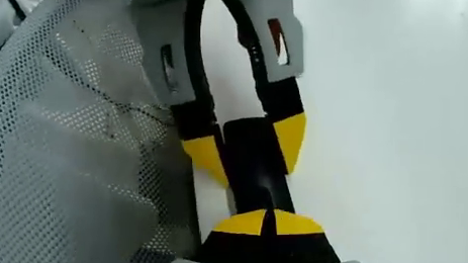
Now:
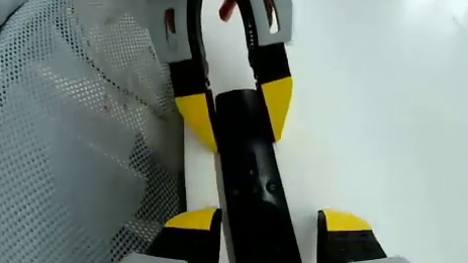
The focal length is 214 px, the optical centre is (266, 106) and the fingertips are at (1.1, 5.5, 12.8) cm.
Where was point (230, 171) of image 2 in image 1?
[244, 209]
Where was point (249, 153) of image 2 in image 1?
[262, 189]
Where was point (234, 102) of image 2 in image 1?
[243, 135]
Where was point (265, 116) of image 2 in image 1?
[277, 152]
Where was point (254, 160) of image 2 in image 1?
[268, 196]
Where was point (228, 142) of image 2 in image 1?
[240, 177]
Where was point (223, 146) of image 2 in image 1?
[235, 181]
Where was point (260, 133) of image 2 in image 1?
[272, 168]
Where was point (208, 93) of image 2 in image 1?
[216, 130]
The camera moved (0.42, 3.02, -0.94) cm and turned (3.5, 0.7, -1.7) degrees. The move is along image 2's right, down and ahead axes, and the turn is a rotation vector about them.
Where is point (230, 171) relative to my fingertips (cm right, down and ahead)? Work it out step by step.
In image 1: (244, 209)
Lens distortion: too large to triangulate
Depth by eye ≈ 13.7 cm
Right of the camera = (x - centre x) × depth / focal length = (230 - 266) × 13.7 / 214 = -2.3 cm
Down from the camera = (y - centre y) × depth / focal length = (171 - 106) × 13.7 / 214 = 4.2 cm
Offset = (right, down, depth) - fingertips = (-2.3, 4.2, 13.7) - (1.1, 5.5, 12.8) = (-3.4, -1.3, 0.9) cm
Is that point where the fingertips would close? maybe
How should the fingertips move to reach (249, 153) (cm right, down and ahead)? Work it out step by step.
In image 1: (262, 189)
Lens distortion: too large to triangulate
Depth by eye ≈ 14.2 cm
Right of the camera = (x - centre x) × depth / focal length = (249 - 266) × 14.2 / 214 = -1.1 cm
Down from the camera = (y - centre y) × depth / focal length = (153 - 106) × 14.2 / 214 = 3.1 cm
Offset = (right, down, depth) - fingertips = (-1.1, 3.1, 14.2) - (1.1, 5.5, 12.8) = (-2.2, -2.4, 1.4) cm
Is that point where the fingertips would close? no
